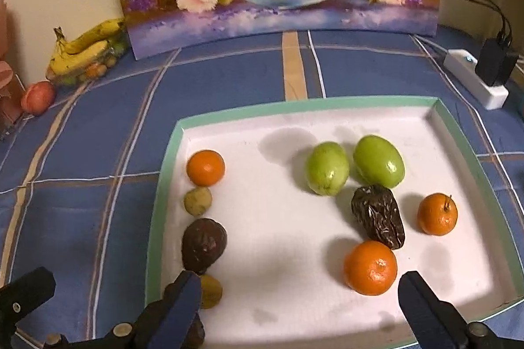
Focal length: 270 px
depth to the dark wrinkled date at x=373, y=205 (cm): 18.9
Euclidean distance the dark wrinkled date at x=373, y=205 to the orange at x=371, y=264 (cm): 4.5
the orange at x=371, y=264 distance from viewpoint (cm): 16.5
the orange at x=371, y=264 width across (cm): 3.6
